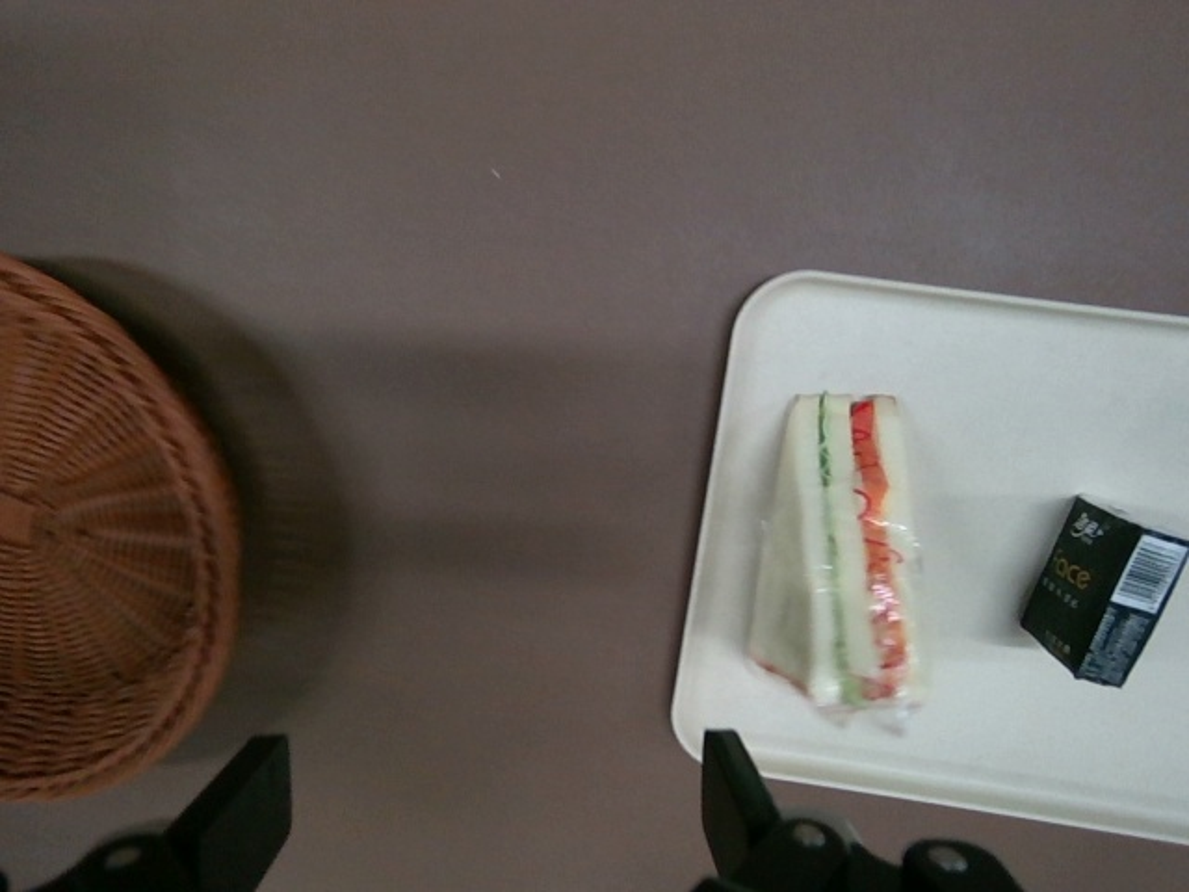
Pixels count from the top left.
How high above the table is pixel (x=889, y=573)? ~71 mm
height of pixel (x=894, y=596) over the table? ~79 mm
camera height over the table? ~363 mm
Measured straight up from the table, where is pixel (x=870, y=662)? ~97 mm
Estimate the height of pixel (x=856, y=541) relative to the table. ~60 mm
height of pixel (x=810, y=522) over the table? ~51 mm
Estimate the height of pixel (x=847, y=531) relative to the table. ~56 mm
